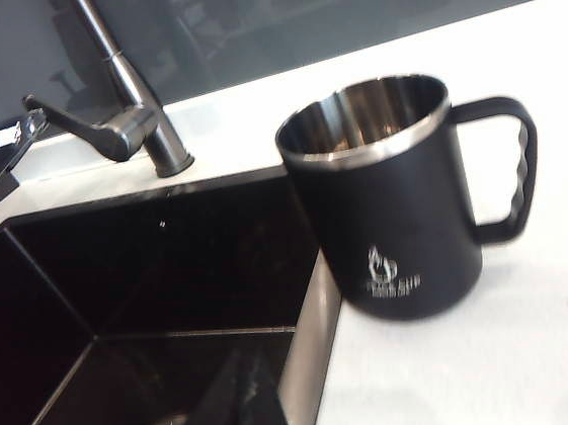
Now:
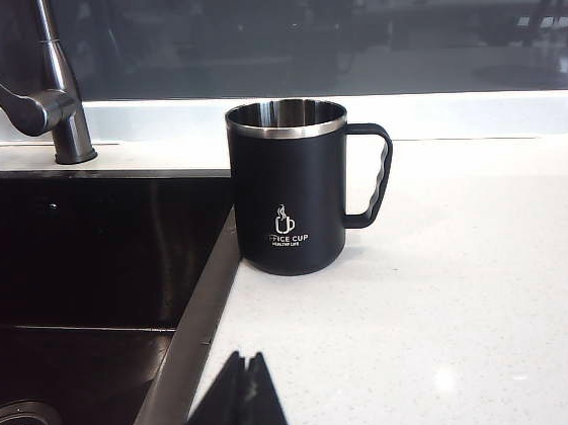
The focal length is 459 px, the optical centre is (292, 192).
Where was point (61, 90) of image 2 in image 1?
[138, 105]
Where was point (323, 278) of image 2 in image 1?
[456, 325]
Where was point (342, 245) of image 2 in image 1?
[479, 267]
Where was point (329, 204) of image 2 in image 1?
[445, 228]
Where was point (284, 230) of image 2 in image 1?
[383, 278]
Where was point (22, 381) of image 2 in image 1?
[175, 396]
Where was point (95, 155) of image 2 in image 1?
[192, 160]
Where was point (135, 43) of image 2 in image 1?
[201, 27]
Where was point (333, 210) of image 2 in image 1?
[454, 235]
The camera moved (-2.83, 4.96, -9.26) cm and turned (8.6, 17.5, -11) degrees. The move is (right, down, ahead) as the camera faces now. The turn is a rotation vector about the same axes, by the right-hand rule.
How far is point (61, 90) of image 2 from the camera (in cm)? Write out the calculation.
In image 1: (138, 105)
Lens distortion: small
Without the rotation = (138, 105) rotated by (-8.6, -17.5, 11) degrees = (-18, 121)
Parallax in x = -18 - 61 = -79 px
Pixels from centre = -18 - 292 = -310 px
Depth = (focal length × move right - pixels from centre × move ahead) / parallax = (459 × (-2.83) - (-310) × (-9.26)) / (-79) = (-1298.97 - 2870.6) / (-79) = -4169.57 / (-79) = 52.8 cm
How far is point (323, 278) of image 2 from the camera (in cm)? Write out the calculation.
In image 1: (456, 325)
Lens distortion: small
Without the rotation = (456, 325) rotated by (-8.6, -17.5, 11) degrees = (280, 411)
Parallax in y = 411 - 278 = 133 px
Pixels from centre = 411 - 192 = 219 px
Depth = (focal length × move down - pixels from centre × move ahead) / parallax = (459 × 4.96 - 219 × (-9.26)) / 133 = (2276.64 - (-2027.94)) / 133 = 4304.58 / 133 = 32.4 cm
